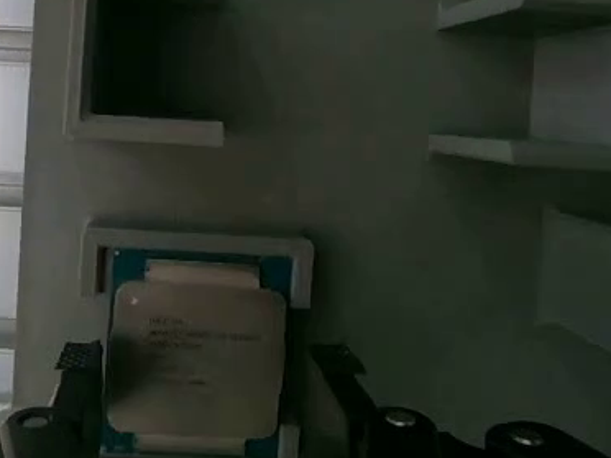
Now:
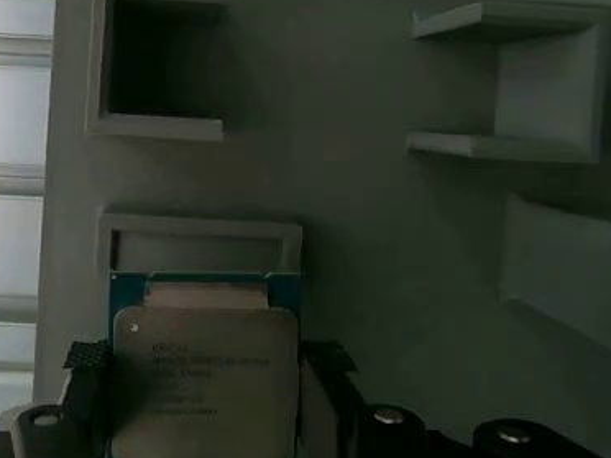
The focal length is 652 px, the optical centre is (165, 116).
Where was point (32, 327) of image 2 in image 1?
[10, 353]
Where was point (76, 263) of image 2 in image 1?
[65, 281]
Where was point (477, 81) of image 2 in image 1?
[511, 78]
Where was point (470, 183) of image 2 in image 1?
[503, 191]
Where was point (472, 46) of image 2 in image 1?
[506, 39]
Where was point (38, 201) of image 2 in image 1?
[17, 212]
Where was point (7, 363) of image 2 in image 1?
out of view
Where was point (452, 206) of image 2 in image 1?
[483, 216]
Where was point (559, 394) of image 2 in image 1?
[602, 425]
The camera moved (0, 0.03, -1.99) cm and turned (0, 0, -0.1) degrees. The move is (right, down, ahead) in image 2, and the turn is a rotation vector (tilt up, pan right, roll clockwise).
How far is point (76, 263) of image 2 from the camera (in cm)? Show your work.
In image 1: (65, 281)
Lens distortion: small
Without the rotation = (65, 281) rotated by (0, 0, 0.1) degrees = (65, 281)
Parallax in y = 281 − 263 = 18 px
Pixels from centre = 281 − 116 = 165 px
Depth = (focal length × move down − pixels from centre × move ahead) / parallax = (652 × 0.03 − 165 × (-1.99)) / 18 = (19.56 − (-328.35)) / 18 = 347.91 / 18 = 19.3 cm
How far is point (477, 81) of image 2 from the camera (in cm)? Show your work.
In image 1: (511, 78)
Lens distortion: small
Without the rotation = (511, 78) rotated by (0, 0, 0.1) degrees = (511, 79)
Parallax in x = 511 − 477 = 34 px
Pixels from centre = 511 − 165 = 346 px
Depth = (focal length × move right − pixels from centre × move ahead) / parallax = (652 × 0 − 346 × (-1.99)) / 34 = (0 − (-688.54)) / 34 = 688.54 / 34 = 20.3 cm
